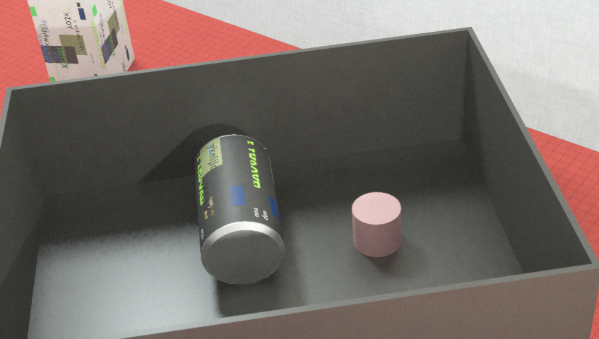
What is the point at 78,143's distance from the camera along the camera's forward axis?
2.742 feet

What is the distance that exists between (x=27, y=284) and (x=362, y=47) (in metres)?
0.340

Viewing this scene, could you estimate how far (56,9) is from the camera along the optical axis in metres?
0.935

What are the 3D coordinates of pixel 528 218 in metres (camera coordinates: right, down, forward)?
(0.173, 0.037, 0.713)

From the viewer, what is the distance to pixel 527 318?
0.607m

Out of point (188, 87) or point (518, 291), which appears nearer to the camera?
point (518, 291)

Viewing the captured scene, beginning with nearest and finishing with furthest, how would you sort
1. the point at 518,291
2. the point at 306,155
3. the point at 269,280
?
the point at 518,291
the point at 269,280
the point at 306,155

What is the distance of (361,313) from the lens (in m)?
0.583

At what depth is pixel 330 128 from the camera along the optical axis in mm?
862

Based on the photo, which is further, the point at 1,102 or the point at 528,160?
the point at 1,102

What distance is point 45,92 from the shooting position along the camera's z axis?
80.0 centimetres

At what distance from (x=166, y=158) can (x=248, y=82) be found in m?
0.108

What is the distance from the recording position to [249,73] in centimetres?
81.4

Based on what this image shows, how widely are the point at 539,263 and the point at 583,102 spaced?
0.629 meters

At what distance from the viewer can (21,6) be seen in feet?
3.818

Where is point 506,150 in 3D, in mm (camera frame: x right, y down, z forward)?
(163, -15, 746)

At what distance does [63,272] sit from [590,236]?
17.20 inches
